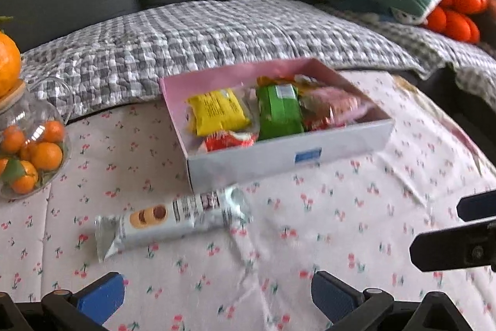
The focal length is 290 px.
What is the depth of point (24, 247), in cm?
26.6
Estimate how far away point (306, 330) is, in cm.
19.4
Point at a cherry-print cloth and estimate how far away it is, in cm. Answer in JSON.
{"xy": [298, 237], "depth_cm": 24.7}
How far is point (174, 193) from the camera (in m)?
0.295
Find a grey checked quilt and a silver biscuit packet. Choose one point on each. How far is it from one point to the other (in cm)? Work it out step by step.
Grey checked quilt: at (180, 38), depth ~ 42.8 cm
Silver biscuit packet: at (169, 222), depth ~ 24.3 cm
Difference in the image plane ~ 29.5 cm
Depth difference = 42.8 - 24.3 = 18.5 cm
Distance = sqrt(difference in the image plane**2 + depth difference**2) = sqrt(29.5**2 + 18.5**2) = 34.8 cm
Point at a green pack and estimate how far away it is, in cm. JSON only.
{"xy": [279, 108], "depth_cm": 30.4}
